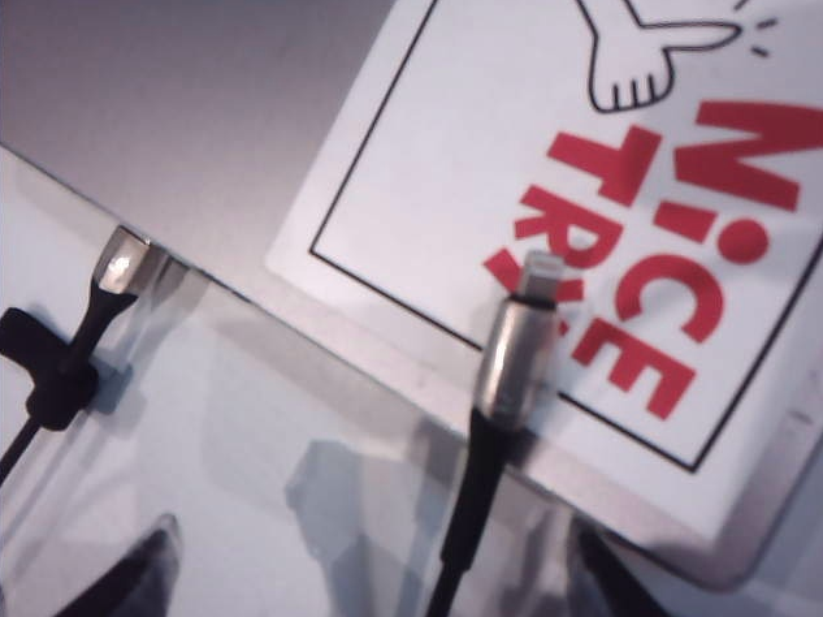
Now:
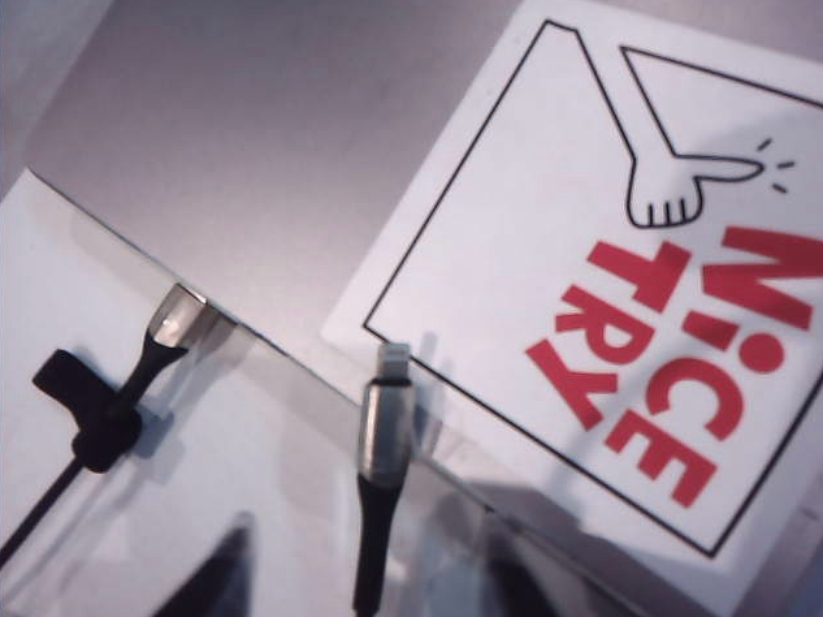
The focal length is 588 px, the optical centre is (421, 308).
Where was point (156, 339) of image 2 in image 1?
[101, 286]
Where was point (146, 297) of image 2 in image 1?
[94, 245]
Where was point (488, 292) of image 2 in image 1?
[440, 202]
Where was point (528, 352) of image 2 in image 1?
[486, 264]
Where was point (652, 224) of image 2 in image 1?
[617, 107]
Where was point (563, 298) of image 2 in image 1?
[522, 201]
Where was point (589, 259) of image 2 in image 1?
[549, 154]
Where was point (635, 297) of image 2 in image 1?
[600, 192]
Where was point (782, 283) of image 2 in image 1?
[764, 160]
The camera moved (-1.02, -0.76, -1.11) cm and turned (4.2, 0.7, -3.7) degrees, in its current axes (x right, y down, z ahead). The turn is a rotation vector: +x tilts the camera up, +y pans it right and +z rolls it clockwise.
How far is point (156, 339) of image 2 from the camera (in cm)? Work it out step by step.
Same point in image 1: (101, 286)
Lens distortion: small
With the camera's turn undone = (101, 286) rotated by (-4.2, -0.7, 3.7) degrees = (93, 308)
Shift in x = 93 - 156 = -63 px
Pixels from centre = 93 - 421 = -328 px
Depth = (focal length * move right - pixels from centre * move ahead) / shift = (588 * (-1.02) - (-328) * (-1.11)) / (-63) = (-599.76 - 364.08) / (-63) = -963.84 / (-63) = 15.3 cm
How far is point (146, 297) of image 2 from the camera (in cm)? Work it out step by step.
Same point in image 1: (94, 245)
Lens distortion: small
With the camera's turn undone = (94, 245) rotated by (-4.2, -0.7, 3.7) degrees = (90, 267)
Shift in x = 90 - 146 = -56 px
Pixels from centre = 90 - 421 = -331 px
Depth = (focal length * move right - pixels from centre * move ahead) / shift = (588 * (-1.02) - (-331) * (-1.11)) / (-56) = (-599.76 - 367.41) / (-56) = -967.17 / (-56) = 17.3 cm
